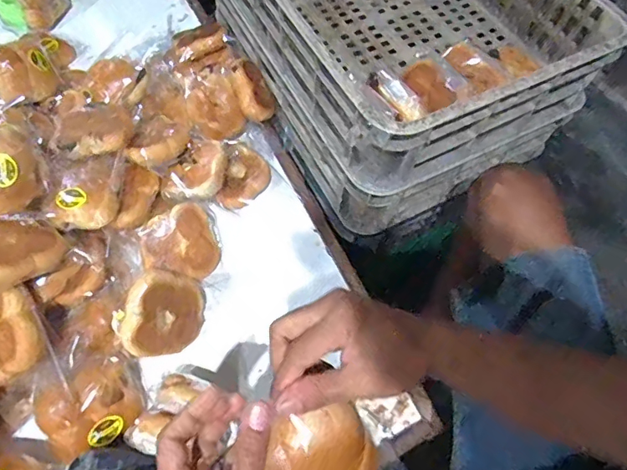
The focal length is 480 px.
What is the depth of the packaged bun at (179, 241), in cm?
71.5
